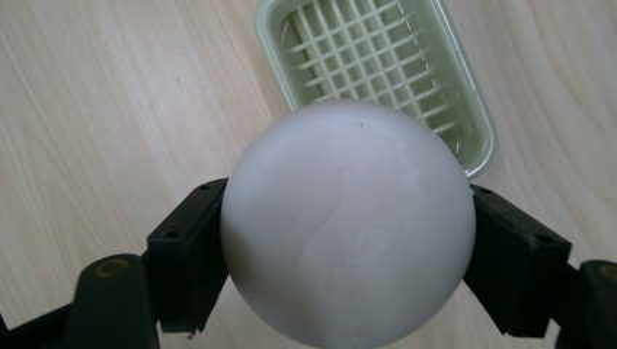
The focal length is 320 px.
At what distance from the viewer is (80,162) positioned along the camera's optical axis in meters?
0.193

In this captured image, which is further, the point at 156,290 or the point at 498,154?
the point at 498,154

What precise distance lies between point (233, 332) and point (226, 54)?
0.168 m

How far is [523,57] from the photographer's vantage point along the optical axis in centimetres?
17.3

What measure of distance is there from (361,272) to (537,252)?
0.117 feet

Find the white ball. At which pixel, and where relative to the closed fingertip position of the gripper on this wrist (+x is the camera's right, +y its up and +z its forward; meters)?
(348, 224), offset (0.000, -0.005, -0.043)

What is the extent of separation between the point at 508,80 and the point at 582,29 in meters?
0.045

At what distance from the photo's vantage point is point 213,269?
80 millimetres

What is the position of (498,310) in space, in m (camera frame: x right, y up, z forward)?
(0.045, -0.032, 0.074)

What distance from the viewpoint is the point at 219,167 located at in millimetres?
188

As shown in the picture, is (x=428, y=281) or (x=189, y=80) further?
(x=189, y=80)

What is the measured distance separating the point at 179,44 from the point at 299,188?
0.158m

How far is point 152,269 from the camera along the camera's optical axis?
66mm

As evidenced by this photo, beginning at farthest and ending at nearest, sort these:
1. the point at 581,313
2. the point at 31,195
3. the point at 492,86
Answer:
the point at 31,195 → the point at 492,86 → the point at 581,313

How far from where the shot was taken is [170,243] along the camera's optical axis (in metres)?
0.064

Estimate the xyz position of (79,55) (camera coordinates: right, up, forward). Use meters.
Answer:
(-0.138, 0.071, 0.189)

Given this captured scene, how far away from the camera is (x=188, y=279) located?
2.62 inches

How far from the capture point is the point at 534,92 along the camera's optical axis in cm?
17.4

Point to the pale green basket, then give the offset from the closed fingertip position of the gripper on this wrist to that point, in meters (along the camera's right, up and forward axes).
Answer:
(466, 109), offset (0.068, 0.038, 0.040)
